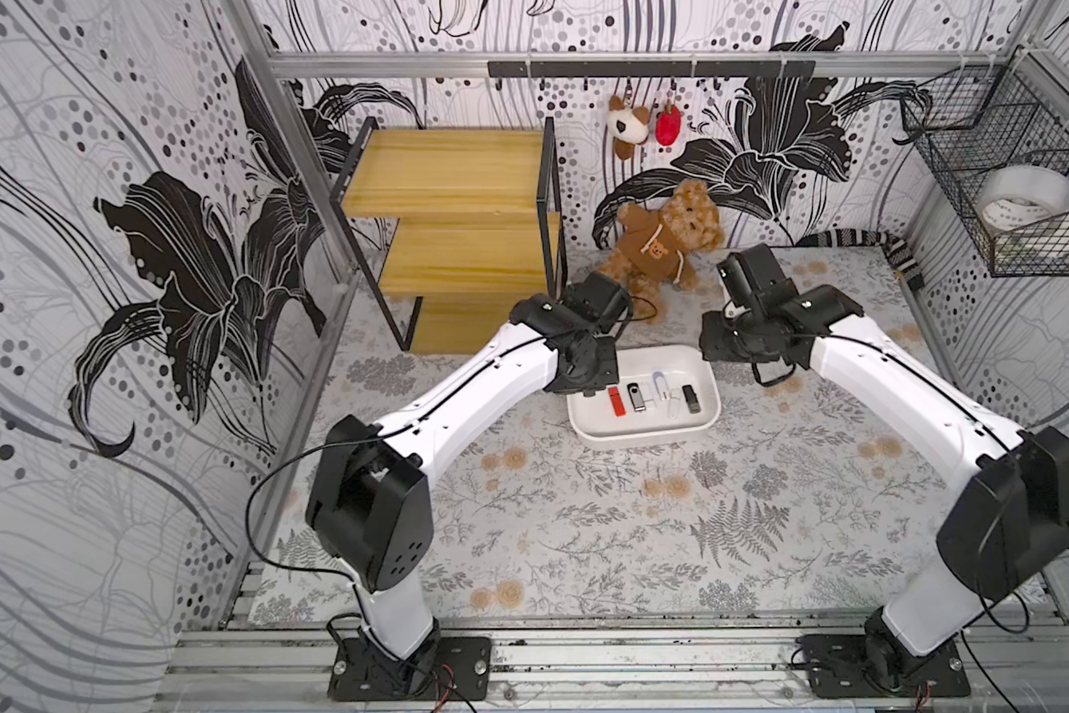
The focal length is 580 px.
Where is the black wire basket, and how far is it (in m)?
(1041, 184), 0.739 m
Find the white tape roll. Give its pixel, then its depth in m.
(1019, 194), 0.735 m
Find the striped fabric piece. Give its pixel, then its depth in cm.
(897, 247), 123.1 cm
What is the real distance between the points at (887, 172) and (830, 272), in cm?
22.1
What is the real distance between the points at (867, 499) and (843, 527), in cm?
6.3
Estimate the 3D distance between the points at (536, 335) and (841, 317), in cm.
30.6
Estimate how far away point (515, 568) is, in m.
0.838
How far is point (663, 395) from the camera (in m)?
1.001
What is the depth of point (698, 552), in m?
0.850
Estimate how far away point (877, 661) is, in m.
0.669
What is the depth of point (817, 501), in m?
0.895
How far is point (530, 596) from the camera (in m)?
0.816
